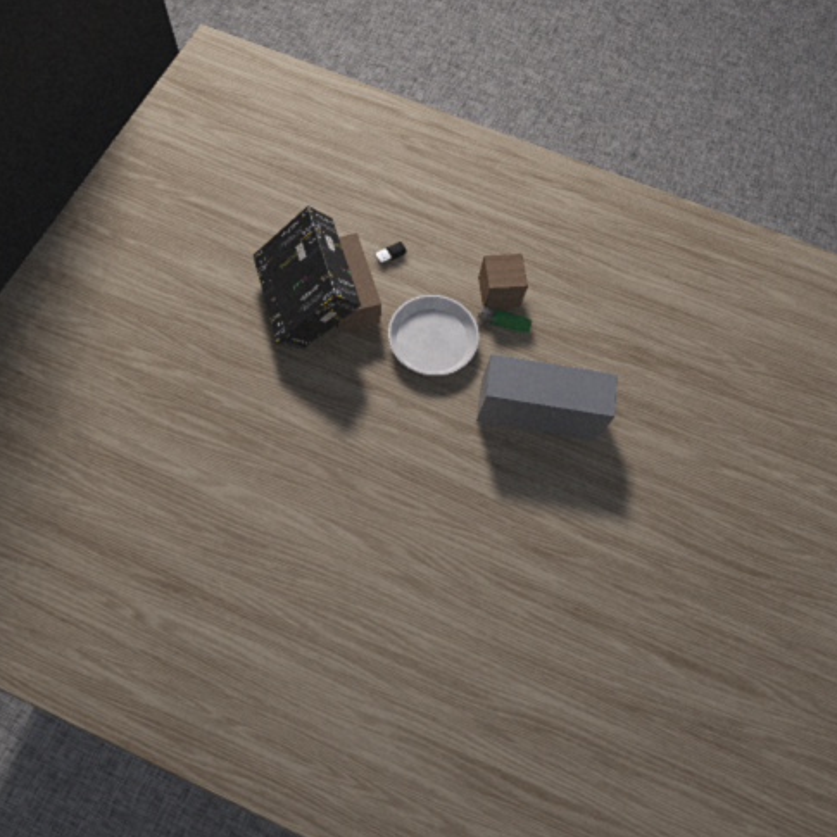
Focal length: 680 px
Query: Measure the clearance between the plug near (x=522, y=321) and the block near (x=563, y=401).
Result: Approx. 6 cm.
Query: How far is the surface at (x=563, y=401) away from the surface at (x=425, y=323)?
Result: Approx. 17 cm.
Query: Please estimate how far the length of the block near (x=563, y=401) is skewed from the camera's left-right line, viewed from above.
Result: Approx. 8 degrees.
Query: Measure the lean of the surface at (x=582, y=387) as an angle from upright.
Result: Approx. 90 degrees.
